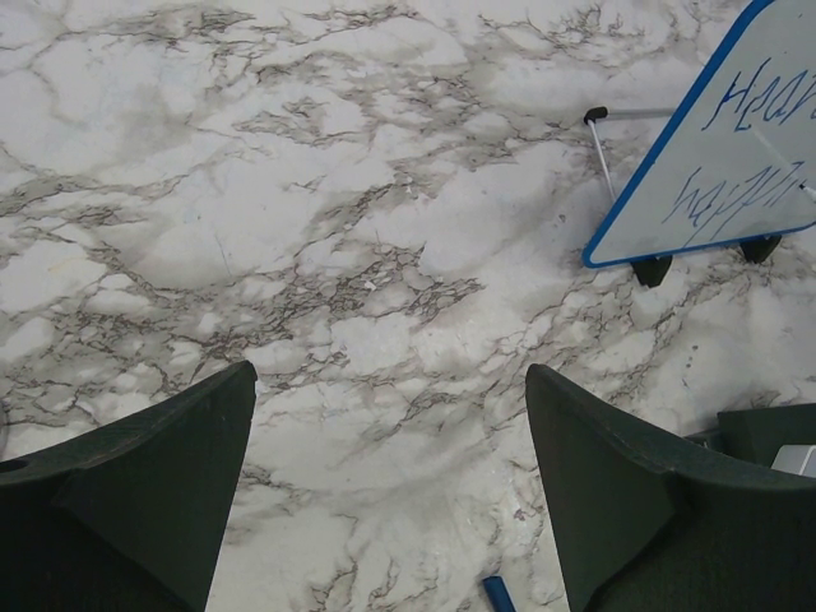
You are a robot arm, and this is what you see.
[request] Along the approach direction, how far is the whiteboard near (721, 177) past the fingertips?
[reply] about 22.5 cm
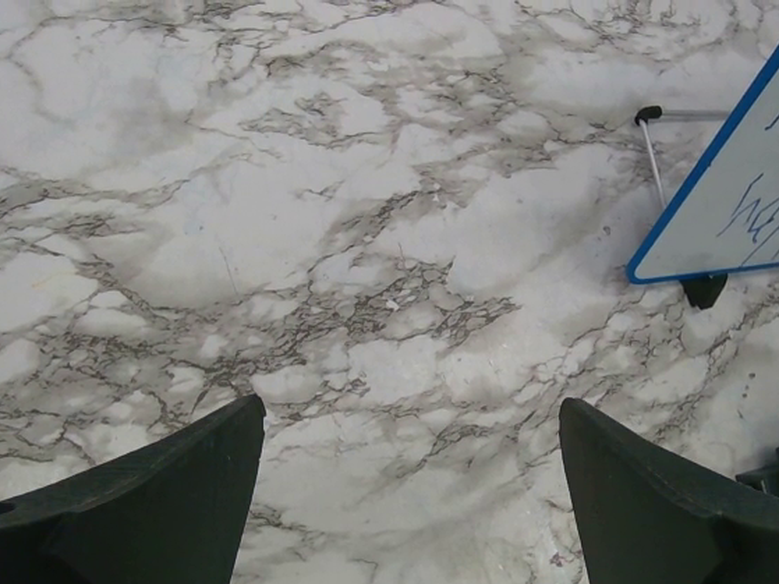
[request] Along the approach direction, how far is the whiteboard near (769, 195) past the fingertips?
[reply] about 21.9 cm
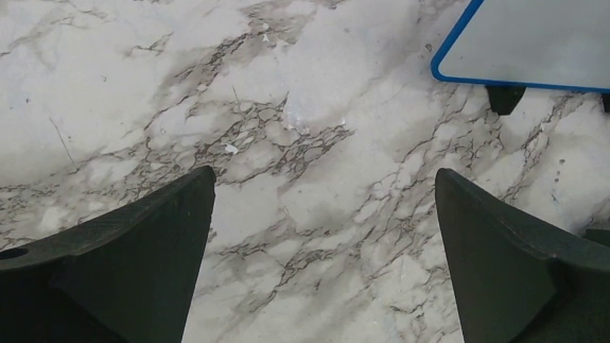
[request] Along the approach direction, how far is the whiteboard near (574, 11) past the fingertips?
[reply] about 16.6 cm
